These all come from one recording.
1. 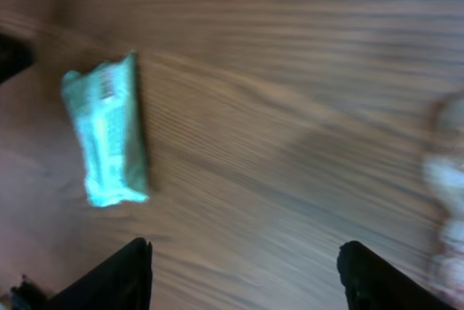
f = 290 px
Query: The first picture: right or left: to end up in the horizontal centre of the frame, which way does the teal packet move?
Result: Right
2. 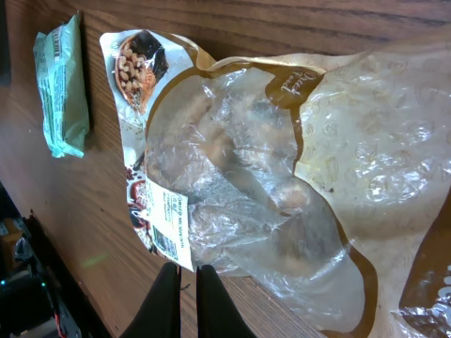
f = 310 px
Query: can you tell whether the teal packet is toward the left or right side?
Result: Left
